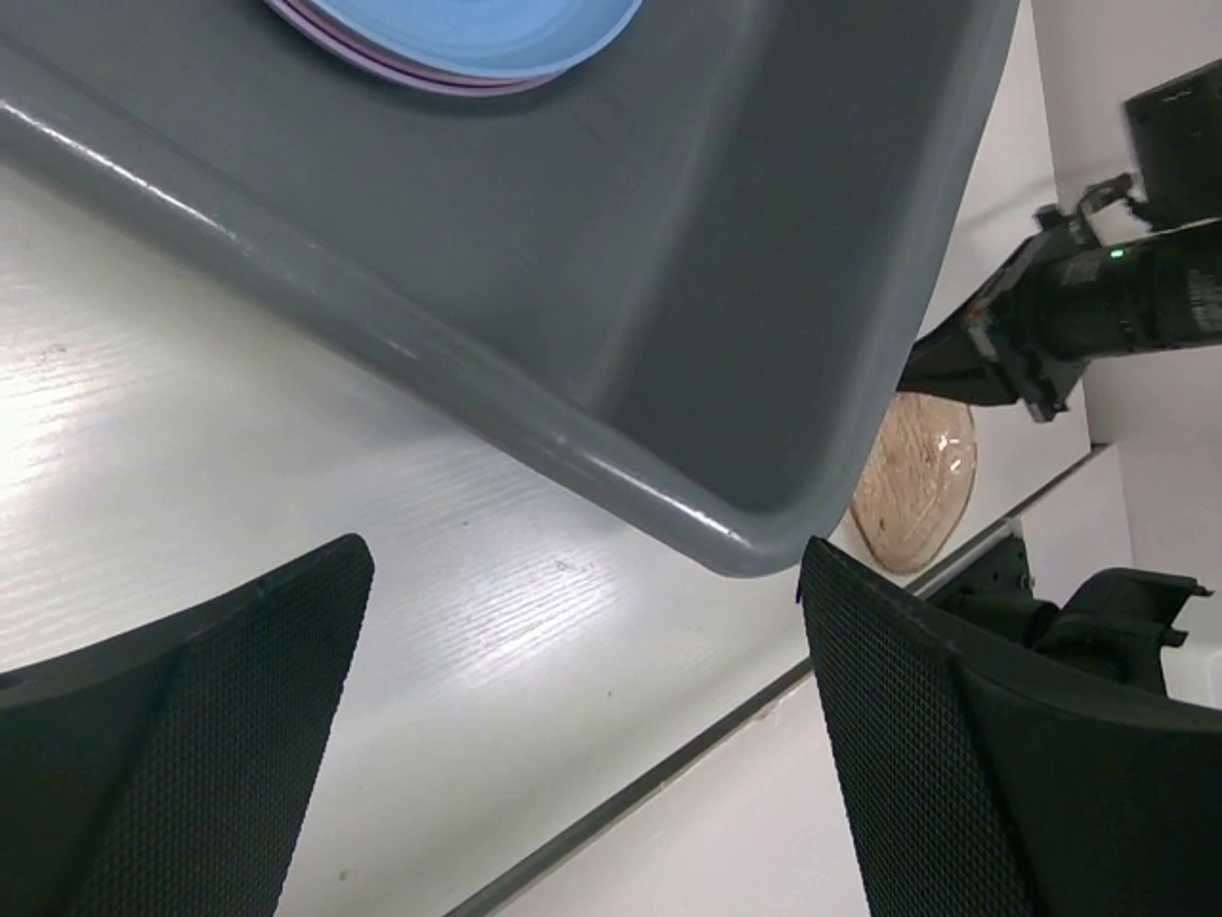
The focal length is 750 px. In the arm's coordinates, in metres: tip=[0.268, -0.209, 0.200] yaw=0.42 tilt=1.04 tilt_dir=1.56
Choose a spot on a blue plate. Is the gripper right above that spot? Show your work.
Blue plate: at (493, 39)
Where the gripper would land: (331, 514)
Error right in the image ≈ 0.049 m
Error up in the image ≈ 0.191 m
Image right, in the arm's axes = (cos(yaw), sin(yaw)) = (cos(0.42), sin(0.42)) = (0.913, 0.408)
Image up, in the arm's axes = (-sin(yaw), cos(yaw)) = (-0.408, 0.913)
Move = error right * image right + error up * image up = 0.049 * (0.913, 0.408) + 0.191 * (-0.408, 0.913) = (-0.033, 0.194) m
New position = tip + move = (0.268, -0.209) + (-0.033, 0.194) = (0.235, -0.015) m
Length of the move = sqrt((-0.033)^2 + 0.194^2) = 0.197 m
Lined up (within 0.02 m)? 0.197 >= 0.02, so no
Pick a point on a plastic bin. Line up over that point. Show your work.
Plastic bin: at (655, 268)
Where the gripper would land: (331, 514)
Error right in the image ≈ 0.153 m
Error up in the image ≈ 0.121 m
Image right, in the arm's axes = (cos(yaw), sin(yaw)) = (cos(0.42), sin(0.42)) = (0.913, 0.408)
Image up, in the arm's axes = (-sin(yaw), cos(yaw)) = (-0.408, 0.913)
Move = error right * image right + error up * image up = 0.153 * (0.913, 0.408) + 0.121 * (-0.408, 0.913) = (0.090, 0.173) m
New position = tip + move = (0.268, -0.209) + (0.090, 0.173) = (0.358, -0.036) m
Length of the move = sqrt(0.090^2 + 0.173^2) = 0.195 m
Already lined up (within 0.02 m)? 0.195 >= 0.02, so no
